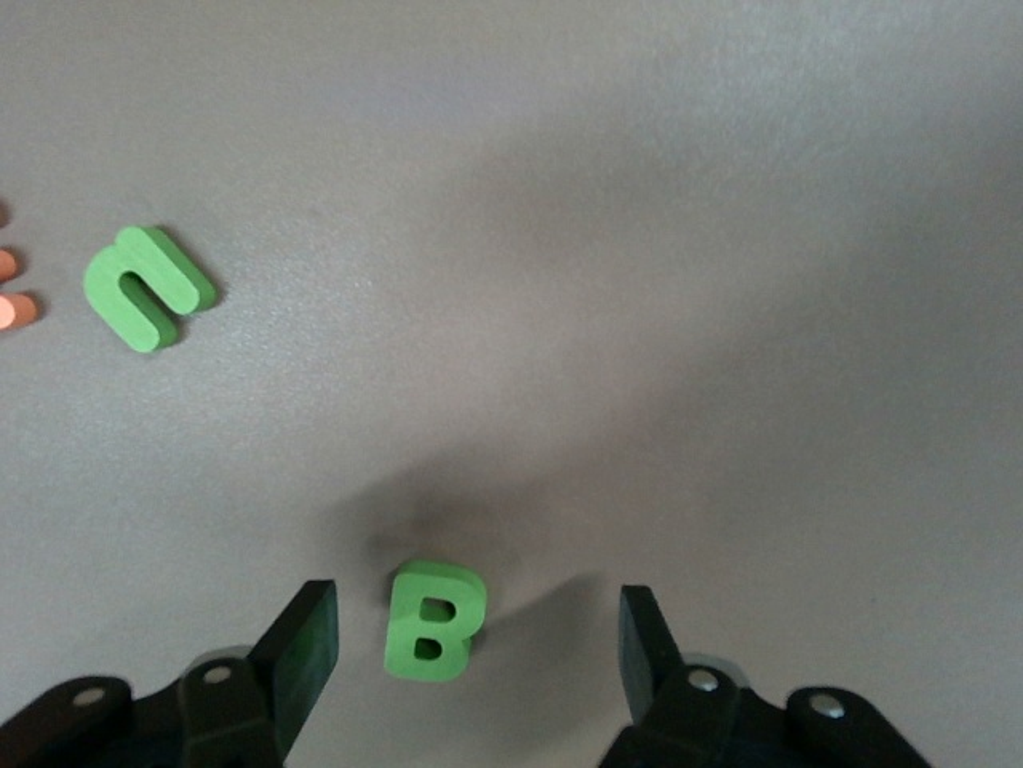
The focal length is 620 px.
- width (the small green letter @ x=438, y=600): 2.4 cm.
